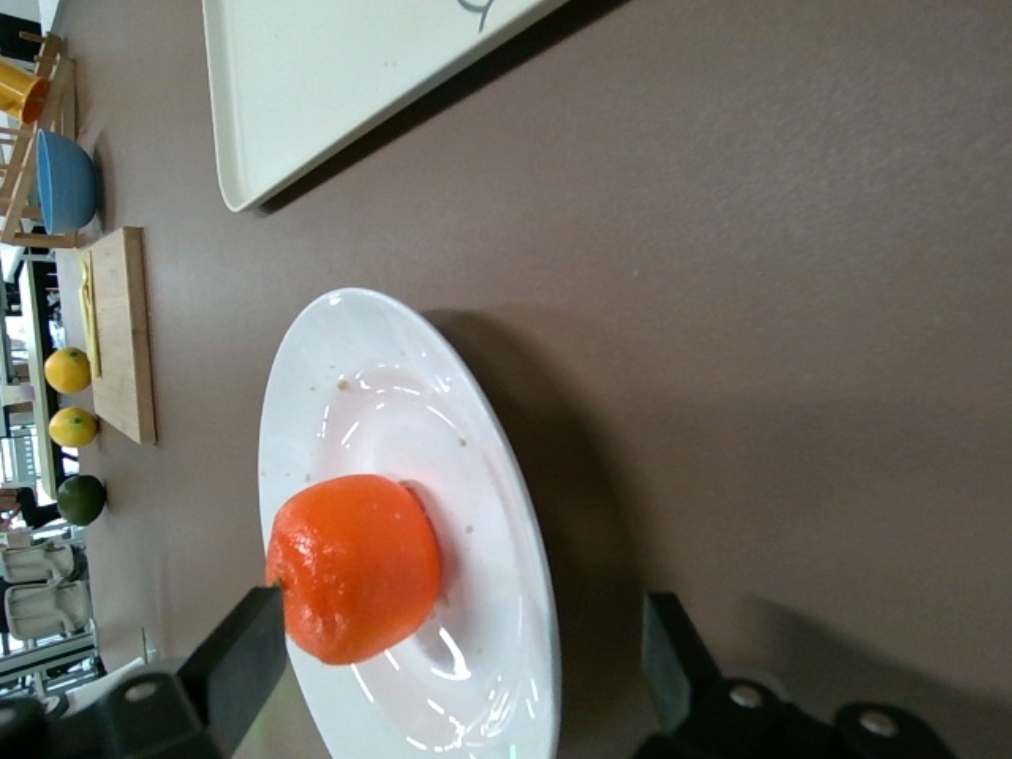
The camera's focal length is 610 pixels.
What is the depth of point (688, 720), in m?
0.100
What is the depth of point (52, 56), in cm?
92.1
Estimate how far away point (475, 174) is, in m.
0.230
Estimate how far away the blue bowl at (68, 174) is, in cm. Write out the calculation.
True span ≈ 11.8 cm
Edges: (65, 138), (71, 231)
Span in pixels = sqrt((71 - 65)^2 + (231 - 138)^2) = 93 px
Distance from the camera = focal length * true span / span in pixels = 610 * 11.8 / 93 = 77.4 cm
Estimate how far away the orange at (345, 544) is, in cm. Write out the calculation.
True span ≈ 6.9 cm
Edges: (321, 484), (386, 647)
Span in pixels = sqrt((386 - 321)^2 + (647 - 484)^2) = 175 px
Distance from the camera = focal length * true span / span in pixels = 610 * 6.9 / 175 = 24.1 cm
